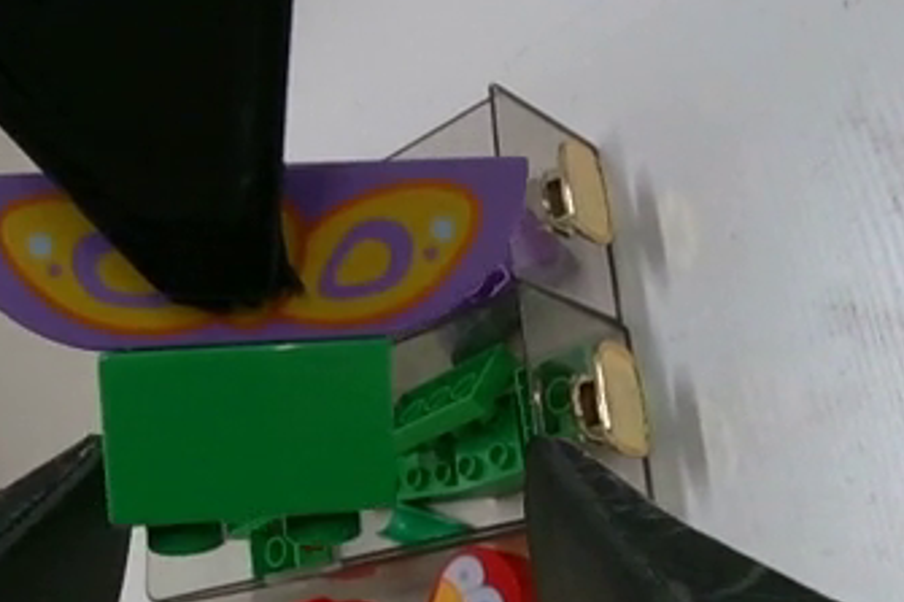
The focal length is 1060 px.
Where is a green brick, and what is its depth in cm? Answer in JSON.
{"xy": [246, 441], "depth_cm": 11.3}
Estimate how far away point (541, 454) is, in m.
0.137
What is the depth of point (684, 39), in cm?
40.6
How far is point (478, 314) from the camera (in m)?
0.414
